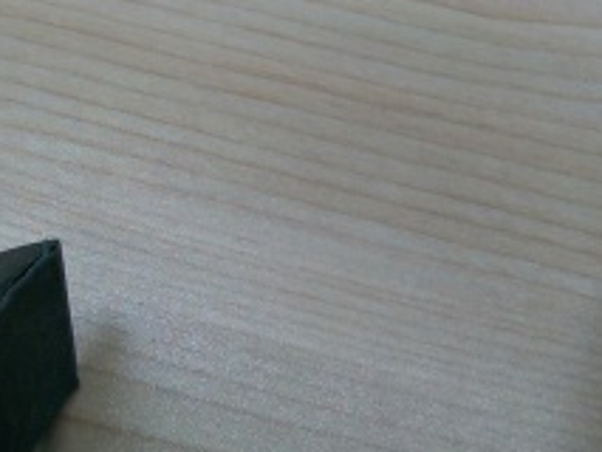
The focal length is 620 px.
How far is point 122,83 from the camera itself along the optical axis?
0.400 ft

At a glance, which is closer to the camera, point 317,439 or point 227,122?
point 317,439

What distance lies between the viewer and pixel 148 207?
0.109 metres

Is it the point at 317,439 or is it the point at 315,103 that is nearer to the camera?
the point at 317,439

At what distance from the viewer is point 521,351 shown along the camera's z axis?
0.096 metres

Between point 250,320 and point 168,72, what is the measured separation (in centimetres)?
5.5

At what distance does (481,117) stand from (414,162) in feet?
0.056

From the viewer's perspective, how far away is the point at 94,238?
10.7 cm

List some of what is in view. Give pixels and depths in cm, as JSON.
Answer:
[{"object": "table", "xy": [422, 97], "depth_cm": 11.9}]

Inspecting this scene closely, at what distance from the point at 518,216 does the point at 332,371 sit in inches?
1.68

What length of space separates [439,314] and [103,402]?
0.054 metres

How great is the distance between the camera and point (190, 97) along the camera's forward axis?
12.0 cm

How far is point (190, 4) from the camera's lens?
131mm

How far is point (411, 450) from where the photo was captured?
0.090 m

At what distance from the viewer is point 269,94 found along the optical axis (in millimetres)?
120

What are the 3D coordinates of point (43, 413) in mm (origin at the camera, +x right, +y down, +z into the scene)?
(-32, 23, 76)

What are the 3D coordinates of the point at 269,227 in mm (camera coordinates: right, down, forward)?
(-5, 0, 107)
